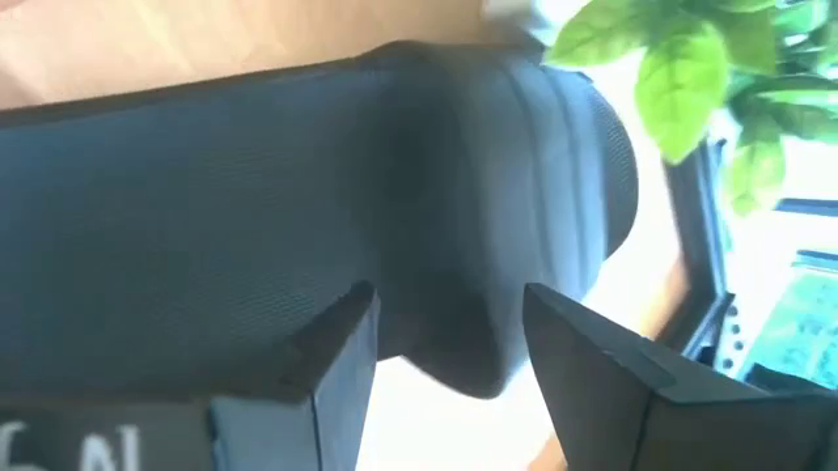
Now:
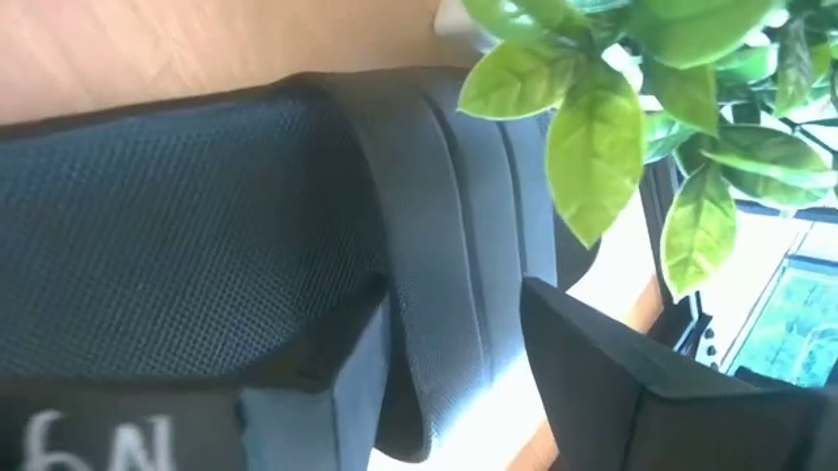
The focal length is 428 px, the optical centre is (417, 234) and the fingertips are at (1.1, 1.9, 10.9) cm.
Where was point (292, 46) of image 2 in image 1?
[361, 31]
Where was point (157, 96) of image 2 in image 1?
[250, 74]
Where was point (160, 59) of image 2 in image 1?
[252, 42]
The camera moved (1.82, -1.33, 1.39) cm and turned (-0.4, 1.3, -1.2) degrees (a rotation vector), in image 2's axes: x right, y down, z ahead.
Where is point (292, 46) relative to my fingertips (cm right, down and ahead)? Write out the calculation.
Match in image 1: (361, 31)
Lens distortion: small
Corrected for the turn = (361, 31) rotated by (0.4, -1.3, 1.2) degrees = (355, 25)
Parallax in x = 355 - 292 = 63 px
Pixels from centre = 355 - 417 = -62 px
Depth = (focal length × move right - pixels from centre × move ahead) / parallax = (428 × 1.82 - (-62) × 1.39) / 63 = (778.96 - (-86.18)) / 63 = 865.14 / 63 = 13.7 cm
Right of the camera = (x - centre x) × depth / focal length = (292 - 417) × 13.7 / 428 = -4.0 cm
Down from the camera = (y - centre y) × depth / focal length = (46 - 234) × 13.7 / 428 = -6.0 cm
From the fingertips = (right, down, depth) - fingertips = (-4.0, -6.0, 13.7) - (1.1, 1.9, 10.9) = (-5.1, -7.9, 2.8) cm
Between the fingers? no
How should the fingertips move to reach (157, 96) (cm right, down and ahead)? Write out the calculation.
Match in image 1: (250, 74)
Lens distortion: small
Corrected for the turn = (250, 74) rotated by (0.4, -1.3, 1.2) degrees = (242, 65)
Parallax in x = 242 - 157 = 85 px
Pixels from centre = 242 - 417 = -175 px
Depth = (focal length × move right - pixels from centre × move ahead) / parallax = (428 × 1.82 - (-175) × 1.39) / 85 = (778.96 - (-243.25)) / 85 = 1022.21 / 85 = 12.0 cm
Right of the camera = (x - centre x) × depth / focal length = (157 - 417) × 12.0 / 428 = -7.3 cm
Down from the camera = (y - centre y) × depth / focal length = (96 - 234) × 12.0 / 428 = -3.9 cm
From the fingertips = (right, down, depth) - fingertips = (-7.3, -3.9, 12.0) - (1.1, 1.9, 10.9) = (-8.4, -5.8, 1.1) cm
Between the fingers? no
